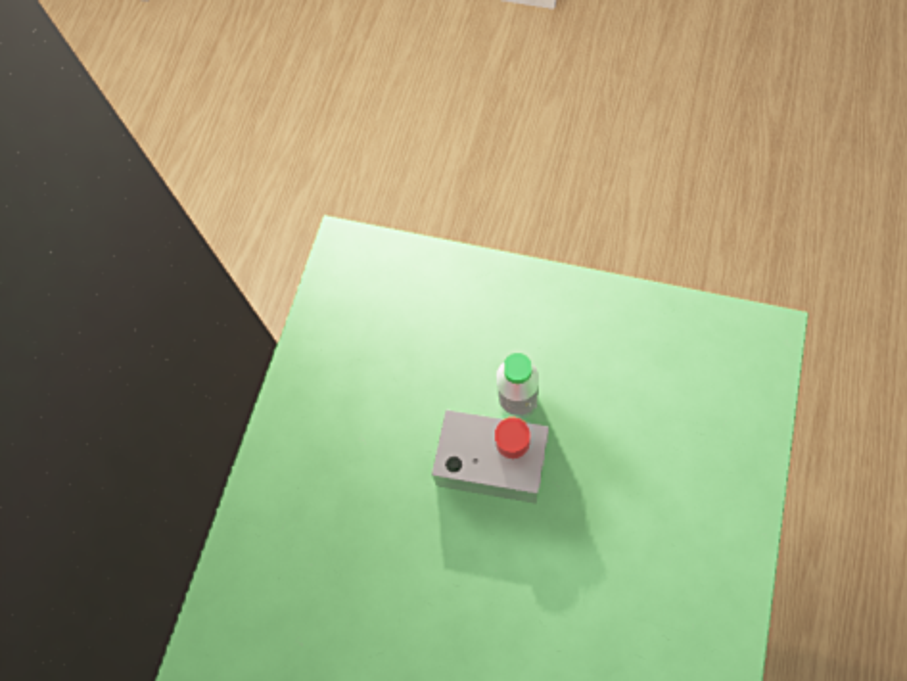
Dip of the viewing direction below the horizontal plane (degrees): 67
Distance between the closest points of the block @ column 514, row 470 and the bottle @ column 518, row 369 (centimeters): 1.8
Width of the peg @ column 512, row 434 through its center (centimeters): 3.7
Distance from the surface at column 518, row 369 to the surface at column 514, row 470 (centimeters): 10.8
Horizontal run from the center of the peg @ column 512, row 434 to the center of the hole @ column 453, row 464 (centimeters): 6.6
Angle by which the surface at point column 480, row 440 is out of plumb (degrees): 90
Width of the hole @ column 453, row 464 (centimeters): 1.8
